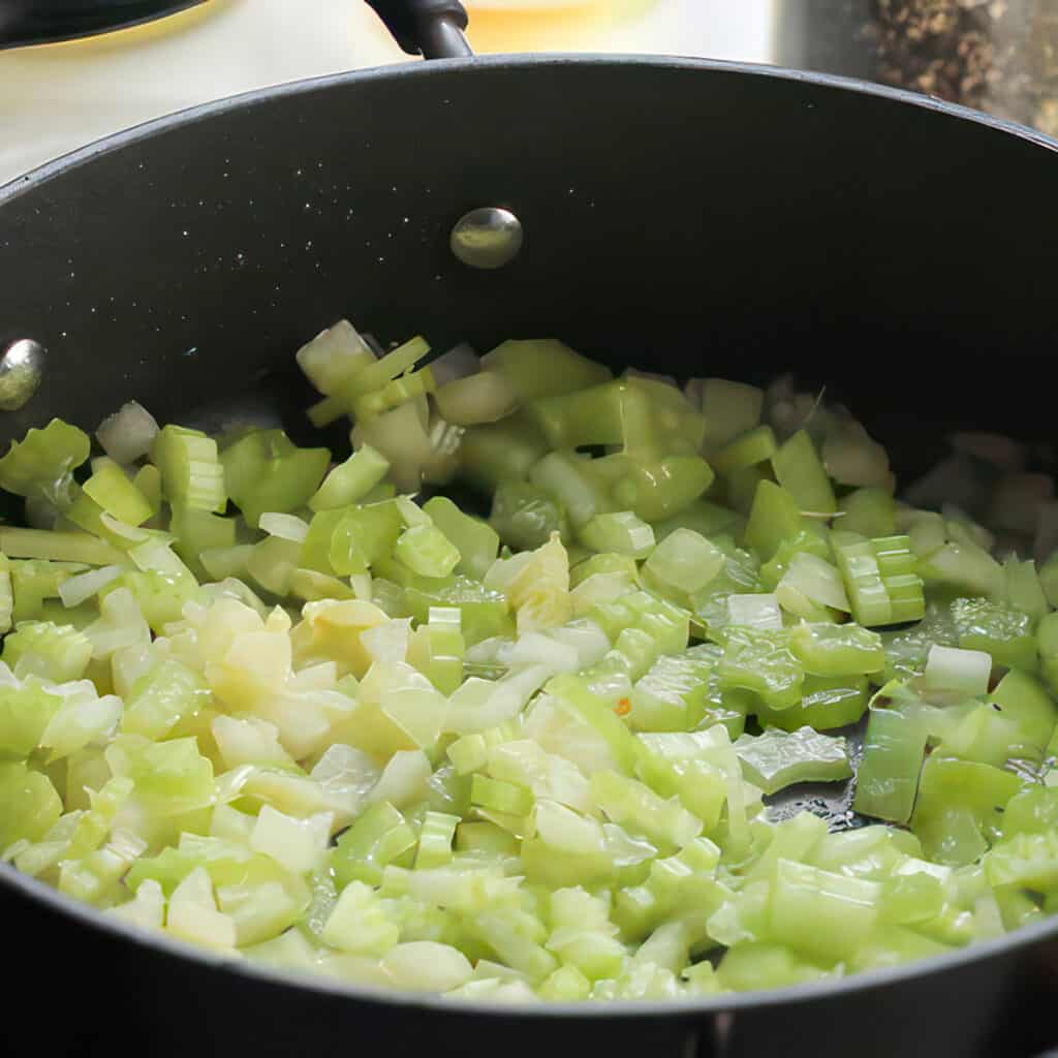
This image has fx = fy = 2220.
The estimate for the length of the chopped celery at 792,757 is 2 cm.
